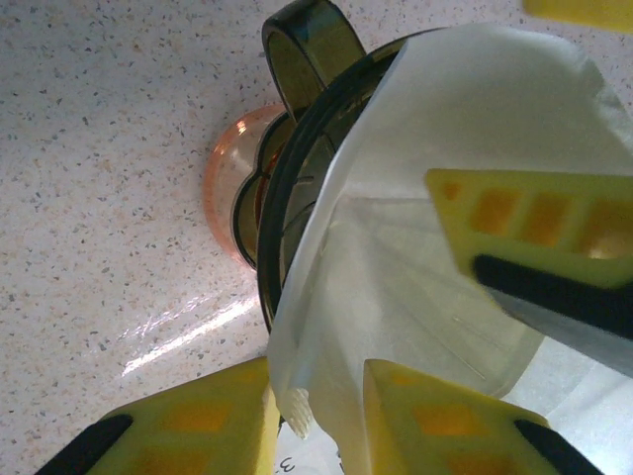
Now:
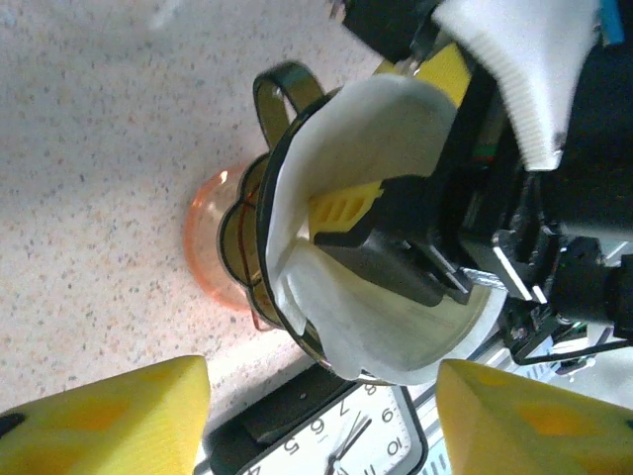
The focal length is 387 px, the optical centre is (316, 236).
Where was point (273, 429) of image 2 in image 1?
hidden
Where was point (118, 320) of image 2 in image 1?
[136, 276]
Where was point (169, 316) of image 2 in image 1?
[189, 273]
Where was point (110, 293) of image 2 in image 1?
[125, 249]
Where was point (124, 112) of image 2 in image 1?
[128, 38]
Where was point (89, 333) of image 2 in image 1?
[107, 290]
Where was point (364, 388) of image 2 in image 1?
hidden
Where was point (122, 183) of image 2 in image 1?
[131, 126]
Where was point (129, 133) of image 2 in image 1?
[135, 64]
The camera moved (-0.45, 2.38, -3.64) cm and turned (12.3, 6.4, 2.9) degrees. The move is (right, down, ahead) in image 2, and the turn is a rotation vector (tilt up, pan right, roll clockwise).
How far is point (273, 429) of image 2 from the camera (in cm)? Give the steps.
Same point in image 1: hidden, so can't triangulate
Estimated depth ≈ 24.6 cm
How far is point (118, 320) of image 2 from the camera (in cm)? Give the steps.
Same point in image 1: (136, 276)
Lens distortion: small
Without the rotation = (136, 276) rotated by (-12.3, -6.4, -2.9) degrees = (74, 380)
Shift in y = 380 - 320 = 60 px
Pixels from centre = 380 - 236 = 144 px
Depth = (focal length · move down - pixels from centre · move ahead) / shift = (387 · 2.38 - 144 · (-3.64)) / 60 = (921.06 - (-524.16)) / 60 = 1445.22 / 60 = 24.1 cm
